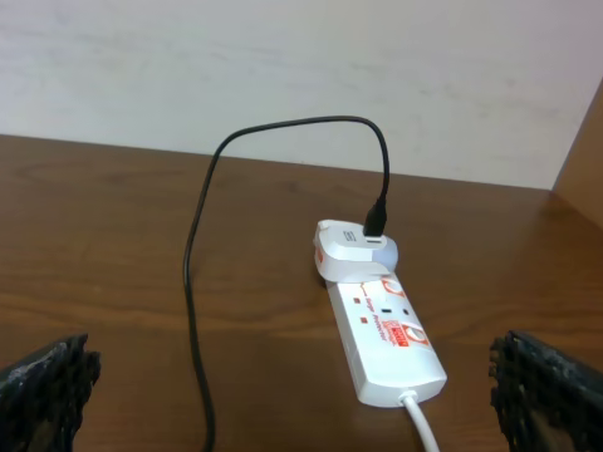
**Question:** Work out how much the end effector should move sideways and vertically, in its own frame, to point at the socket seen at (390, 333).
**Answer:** To center the socket seen at (390, 333) on the tool axis, the gripper moves 7.7 centimetres to the right and 12.8 centimetres down.

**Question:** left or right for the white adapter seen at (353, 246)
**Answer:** Pretty sure it's right.

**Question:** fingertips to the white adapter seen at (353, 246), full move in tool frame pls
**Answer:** The TCP reaches the white adapter seen at (353, 246) after a tool-frame translation of 5.6 centimetres to the right, 8.6 centimetres down and 22.7 centimetres forward.

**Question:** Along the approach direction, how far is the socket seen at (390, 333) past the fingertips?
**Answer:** Still 16.9 centimetres.

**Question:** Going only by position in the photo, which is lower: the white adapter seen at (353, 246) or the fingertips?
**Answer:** In the photo, the fingertips appear lower than the white adapter seen at (353, 246).

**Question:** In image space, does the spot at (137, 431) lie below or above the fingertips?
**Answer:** The spot at (137, 431) appears below the fingertips in the frame.

